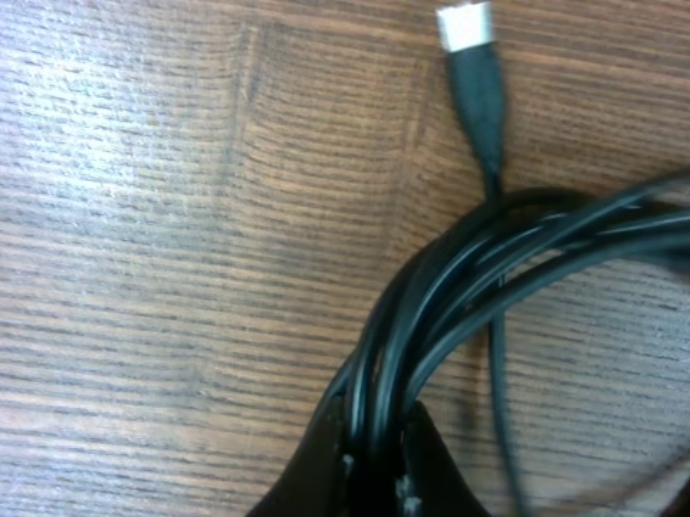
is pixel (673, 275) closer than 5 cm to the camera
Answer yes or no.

No

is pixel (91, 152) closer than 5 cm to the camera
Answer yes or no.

No

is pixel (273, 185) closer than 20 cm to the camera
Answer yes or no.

Yes

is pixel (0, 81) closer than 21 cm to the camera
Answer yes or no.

Yes

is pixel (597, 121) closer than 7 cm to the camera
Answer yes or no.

No

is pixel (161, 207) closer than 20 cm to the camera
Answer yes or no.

Yes

